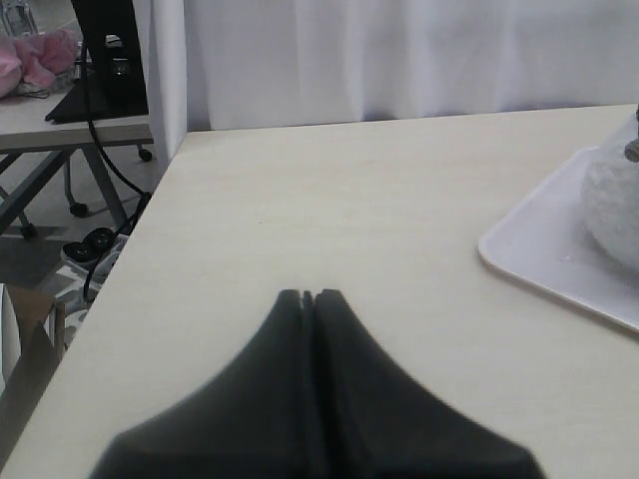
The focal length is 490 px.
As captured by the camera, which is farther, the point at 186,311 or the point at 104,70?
the point at 104,70

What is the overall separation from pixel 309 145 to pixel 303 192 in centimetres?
11.7

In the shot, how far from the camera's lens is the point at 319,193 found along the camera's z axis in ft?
1.748

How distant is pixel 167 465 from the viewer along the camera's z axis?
0.160 feet

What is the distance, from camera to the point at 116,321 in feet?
1.305

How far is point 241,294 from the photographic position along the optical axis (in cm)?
40.9

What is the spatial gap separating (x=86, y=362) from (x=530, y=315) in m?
0.324

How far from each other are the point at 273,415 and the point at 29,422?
336 millimetres

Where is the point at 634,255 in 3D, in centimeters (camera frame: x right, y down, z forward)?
(22.0, 2.7, 34.6)

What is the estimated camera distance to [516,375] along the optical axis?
1.033 feet

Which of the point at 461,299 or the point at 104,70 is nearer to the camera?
the point at 461,299

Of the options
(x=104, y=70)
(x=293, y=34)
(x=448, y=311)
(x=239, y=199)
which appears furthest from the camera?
(x=104, y=70)

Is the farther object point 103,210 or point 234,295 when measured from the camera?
point 103,210

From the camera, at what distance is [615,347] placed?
1.058 feet

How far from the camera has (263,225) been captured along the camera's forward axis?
493 millimetres

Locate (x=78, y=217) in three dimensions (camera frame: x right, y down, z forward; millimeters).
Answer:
(-864, -1, 1790)

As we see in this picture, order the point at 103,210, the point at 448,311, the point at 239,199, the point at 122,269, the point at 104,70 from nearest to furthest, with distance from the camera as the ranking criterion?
the point at 448,311, the point at 122,269, the point at 239,199, the point at 104,70, the point at 103,210

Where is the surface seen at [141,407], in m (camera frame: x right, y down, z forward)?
(-0.116, 0.125, 0.326)

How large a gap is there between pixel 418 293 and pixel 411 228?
0.091m

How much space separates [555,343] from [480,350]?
4.9cm

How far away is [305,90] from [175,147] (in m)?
0.191

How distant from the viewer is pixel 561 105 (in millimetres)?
660

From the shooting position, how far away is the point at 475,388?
310mm
